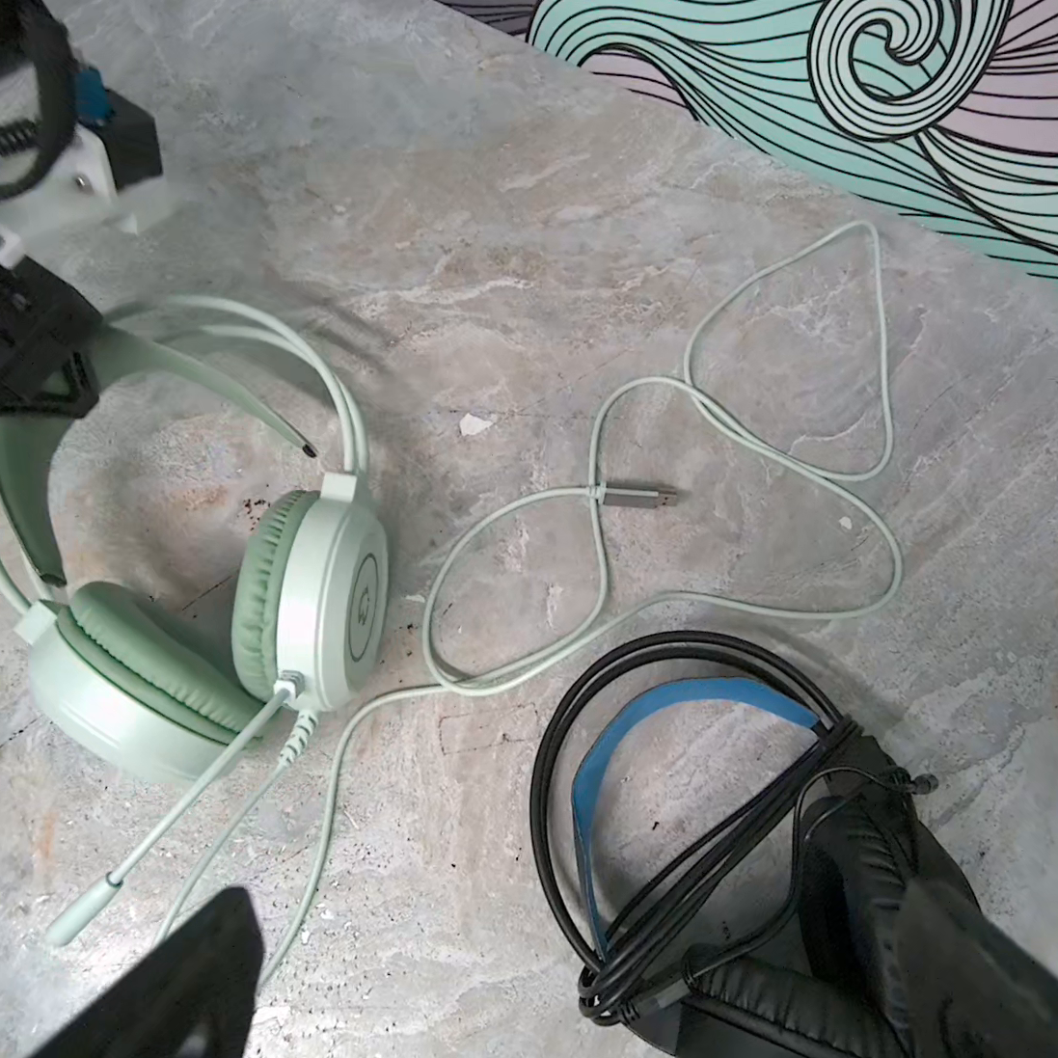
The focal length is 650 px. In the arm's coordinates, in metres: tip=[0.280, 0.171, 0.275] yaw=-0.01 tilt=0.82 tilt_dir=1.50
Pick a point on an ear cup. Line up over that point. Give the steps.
Ear cup: at (266, 553)
Going straight down, the gripper lands at: (536, 839)
Error right in the image ≈ -0.123 m
Error up in the image ≈ 0.115 m
Image right, in the arm's axes = (cos(yaw), sin(yaw)) = (cos(-0.01), sin(-0.01)) = (1.000, -0.010)
Image up, in the arm's axes = (-sin(yaw), cos(yaw)) = (0.010, 1.000)
Move = error right × image right + error up × image up = -0.123 × (1.000, -0.010) + 0.115 × (0.010, 1.000) = (-0.122, 0.116) m
Goal = tip + move = (0.280, 0.171) + (-0.122, 0.116) = (0.158, 0.287) m
Length of the move = √((-0.122)² + 0.116²) = 0.168 m
Lined up to begin with (within 0.02 m)? 0.168 ≥ 0.02, so no
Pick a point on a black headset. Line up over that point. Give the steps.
Black headset: at (794, 1051)
Going straight down, the gripper lands at: (536, 839)
Error right in the image ≈ 0.096 m
Error up in the image ≈ -0.065 m
Image right, in the arm's axes = (cos(yaw), sin(yaw)) = (cos(-0.01), sin(-0.01)) = (1.000, -0.010)
Image up, in the arm's axes = (-sin(yaw), cos(yaw)) = (0.010, 1.000)
Move = error right × image right + error up × image up = 0.096 × (1.000, -0.010) + (-0.065) × (0.010, 1.000) = (0.095, -0.066) m
Goal = tip + move = (0.280, 0.171) + (0.095, -0.066) = (0.375, 0.105) m
Length of the move = √(0.095² + (-0.066)²) = 0.116 m
Lined up to begin with (within 0.02 m)? 0.116 ≥ 0.02, so no
